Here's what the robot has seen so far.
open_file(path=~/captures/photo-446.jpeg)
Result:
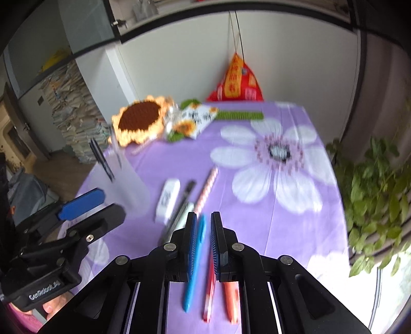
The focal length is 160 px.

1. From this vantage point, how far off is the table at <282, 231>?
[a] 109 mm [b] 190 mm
b
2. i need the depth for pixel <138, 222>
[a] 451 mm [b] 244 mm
b
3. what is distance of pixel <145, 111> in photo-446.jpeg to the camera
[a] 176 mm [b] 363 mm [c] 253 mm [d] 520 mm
b
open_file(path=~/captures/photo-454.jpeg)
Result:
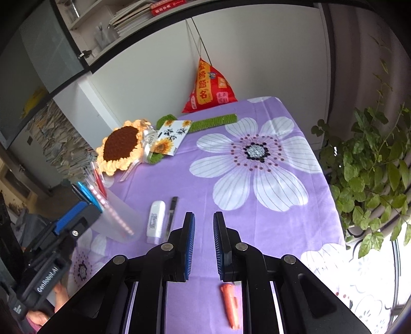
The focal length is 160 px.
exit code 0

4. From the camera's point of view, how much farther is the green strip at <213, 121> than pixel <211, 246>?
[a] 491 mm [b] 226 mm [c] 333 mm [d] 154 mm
d
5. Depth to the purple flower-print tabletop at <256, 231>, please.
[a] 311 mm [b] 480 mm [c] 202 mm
c
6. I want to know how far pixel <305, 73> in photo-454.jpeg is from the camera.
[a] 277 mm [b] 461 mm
b
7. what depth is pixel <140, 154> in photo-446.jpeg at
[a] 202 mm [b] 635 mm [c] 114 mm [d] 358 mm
d
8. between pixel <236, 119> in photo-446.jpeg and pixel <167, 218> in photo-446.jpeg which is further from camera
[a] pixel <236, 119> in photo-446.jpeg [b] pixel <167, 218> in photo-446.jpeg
a
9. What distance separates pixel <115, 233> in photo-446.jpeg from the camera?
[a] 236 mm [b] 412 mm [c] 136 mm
a
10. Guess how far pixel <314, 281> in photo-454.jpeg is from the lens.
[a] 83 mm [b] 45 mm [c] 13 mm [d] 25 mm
b
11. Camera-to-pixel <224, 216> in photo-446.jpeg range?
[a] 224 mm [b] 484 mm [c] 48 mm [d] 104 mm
a
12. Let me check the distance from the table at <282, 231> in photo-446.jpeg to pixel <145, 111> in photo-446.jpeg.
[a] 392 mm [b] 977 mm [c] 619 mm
a
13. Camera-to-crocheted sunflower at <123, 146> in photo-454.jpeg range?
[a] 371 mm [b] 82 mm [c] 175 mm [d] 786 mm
a
